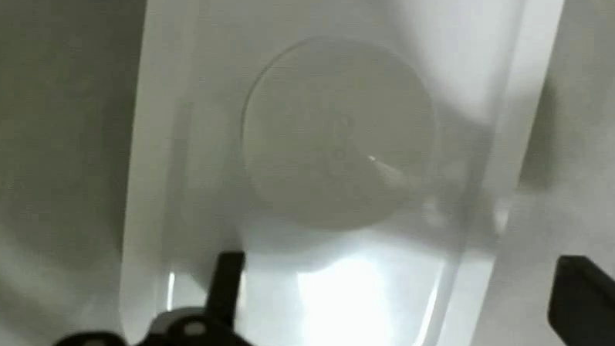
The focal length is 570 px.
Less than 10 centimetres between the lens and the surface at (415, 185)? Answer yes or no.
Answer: no
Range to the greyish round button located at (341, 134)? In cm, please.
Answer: roughly 17.8 centimetres
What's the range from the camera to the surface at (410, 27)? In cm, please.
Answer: roughly 17.7 centimetres
